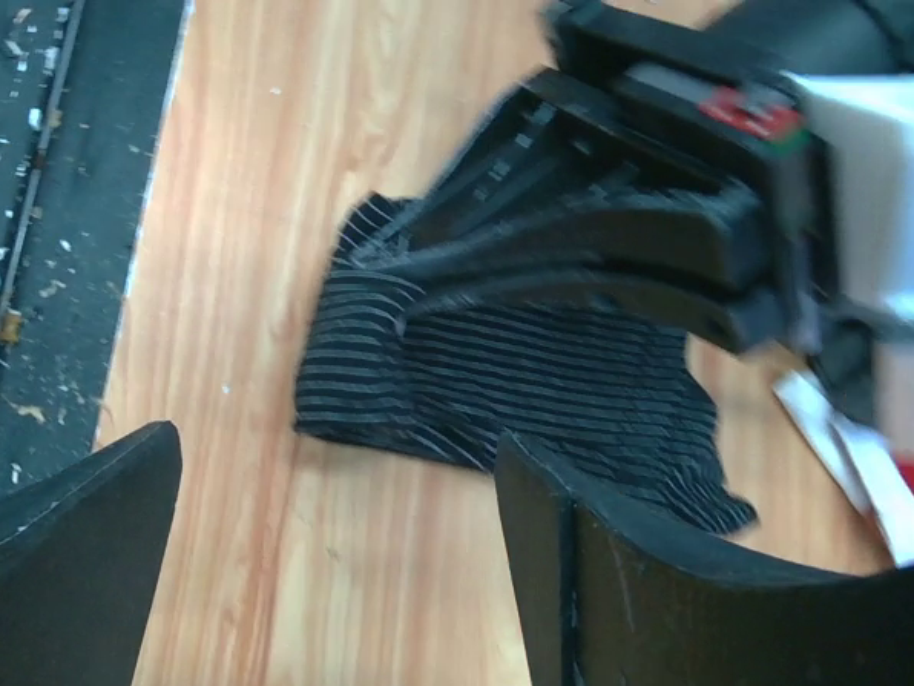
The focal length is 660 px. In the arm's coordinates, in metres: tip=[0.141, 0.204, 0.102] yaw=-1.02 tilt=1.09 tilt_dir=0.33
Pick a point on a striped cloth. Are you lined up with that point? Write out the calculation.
Striped cloth: pixel (517, 376)
Going straight down, the gripper lands at: (248, 455)
Gap right in the image ≈ 0.108 m
Gap up in the image ≈ 0.032 m
Image right, in the arm's axes = (cos(yaw), sin(yaw)) = (cos(-1.02), sin(-1.02)) = (0.523, -0.852)
Image up, in the arm's axes = (-sin(yaw), cos(yaw)) = (0.852, 0.523)
Move = gap right × image right + gap up × image up = 0.108 × (0.523, -0.852) + 0.032 × (0.852, 0.523) = (0.084, -0.075) m
Goal = tip + move = (0.141, 0.204) + (0.084, -0.075) = (0.225, 0.129) m
Length of the move = √(0.084² + (-0.075)²) = 0.113 m
Lined up (within 0.02 m)? 0.113 ≥ 0.02, so no
